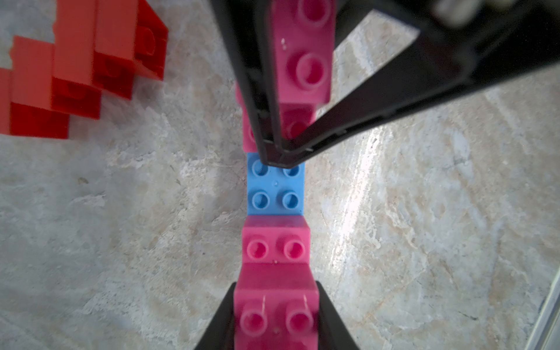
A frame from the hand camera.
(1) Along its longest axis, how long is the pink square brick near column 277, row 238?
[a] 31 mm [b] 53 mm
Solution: [a] 31 mm
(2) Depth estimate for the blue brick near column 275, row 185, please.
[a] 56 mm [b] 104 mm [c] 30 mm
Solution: [b] 104 mm
